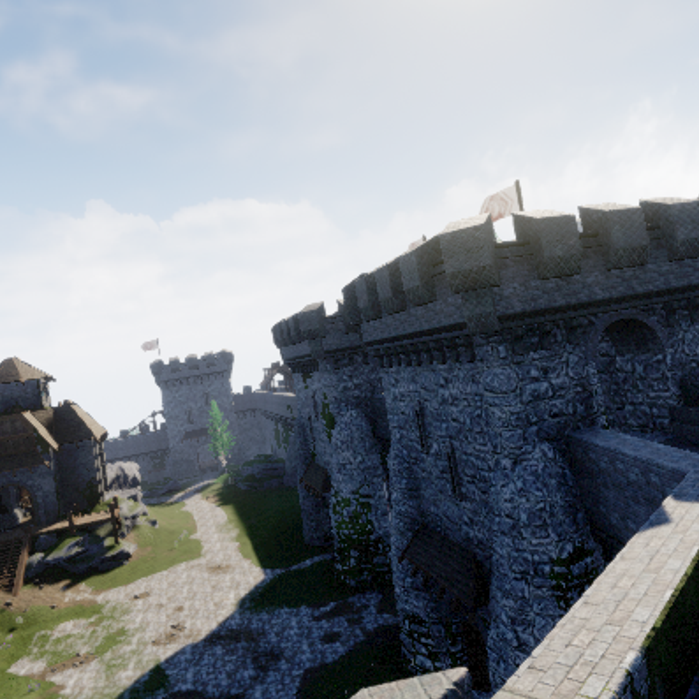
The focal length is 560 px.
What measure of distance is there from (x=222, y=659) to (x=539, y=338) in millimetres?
22181

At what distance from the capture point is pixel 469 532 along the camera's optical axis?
2042 cm

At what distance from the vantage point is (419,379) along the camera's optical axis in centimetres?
2225

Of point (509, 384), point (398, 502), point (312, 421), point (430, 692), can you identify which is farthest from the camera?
point (312, 421)

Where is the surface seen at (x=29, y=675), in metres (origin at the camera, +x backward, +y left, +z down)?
(-28.97, 16.35, 16.52)

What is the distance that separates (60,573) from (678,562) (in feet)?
142

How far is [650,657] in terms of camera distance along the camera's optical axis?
20.5 ft

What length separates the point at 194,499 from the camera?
65.7 m

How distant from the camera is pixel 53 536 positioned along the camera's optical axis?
43166 mm

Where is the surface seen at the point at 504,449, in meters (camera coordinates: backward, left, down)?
(-17.41, -4.67, 3.00)

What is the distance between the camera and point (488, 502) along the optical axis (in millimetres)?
18761

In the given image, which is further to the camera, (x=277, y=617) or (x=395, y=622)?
(x=277, y=617)

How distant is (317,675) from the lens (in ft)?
84.9

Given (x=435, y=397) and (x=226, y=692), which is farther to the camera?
(x=226, y=692)

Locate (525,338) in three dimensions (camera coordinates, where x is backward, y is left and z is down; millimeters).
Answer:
(-17538, -5400, -364)

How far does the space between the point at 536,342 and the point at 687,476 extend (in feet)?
22.0

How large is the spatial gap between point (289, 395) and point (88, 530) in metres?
23.8

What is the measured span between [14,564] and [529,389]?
40044 mm

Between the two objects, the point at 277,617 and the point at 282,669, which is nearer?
the point at 282,669

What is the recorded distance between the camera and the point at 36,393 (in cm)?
4868

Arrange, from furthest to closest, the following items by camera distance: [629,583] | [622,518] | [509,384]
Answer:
[509,384], [622,518], [629,583]

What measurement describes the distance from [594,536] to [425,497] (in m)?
7.50

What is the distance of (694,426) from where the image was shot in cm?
1816
